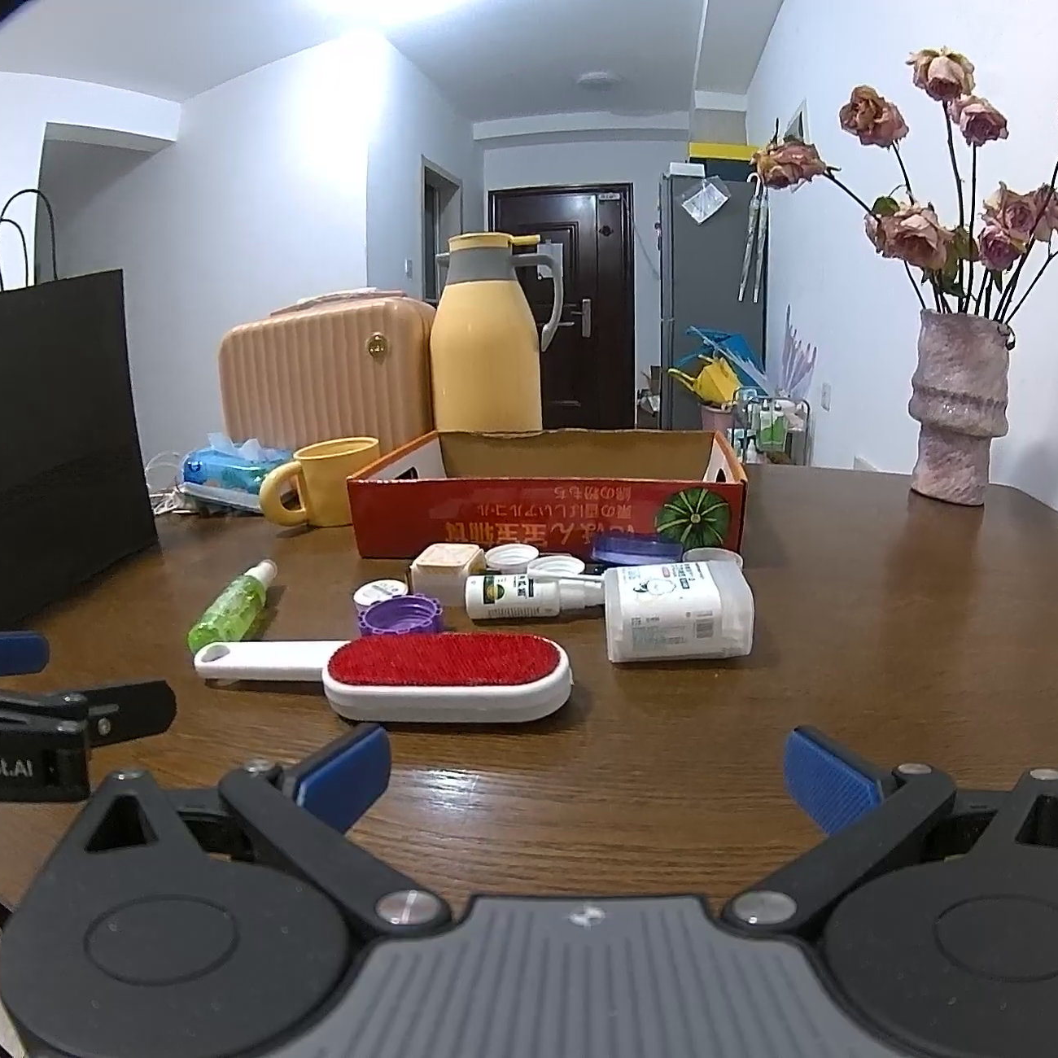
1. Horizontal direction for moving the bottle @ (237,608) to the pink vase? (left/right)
right
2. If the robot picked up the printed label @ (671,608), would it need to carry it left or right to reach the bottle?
left
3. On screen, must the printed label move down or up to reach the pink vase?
up
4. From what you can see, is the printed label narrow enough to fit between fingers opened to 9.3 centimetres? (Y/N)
Y.
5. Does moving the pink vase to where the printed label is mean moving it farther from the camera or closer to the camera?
closer
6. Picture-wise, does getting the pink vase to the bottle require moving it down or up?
down
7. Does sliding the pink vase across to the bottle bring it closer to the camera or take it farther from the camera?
closer
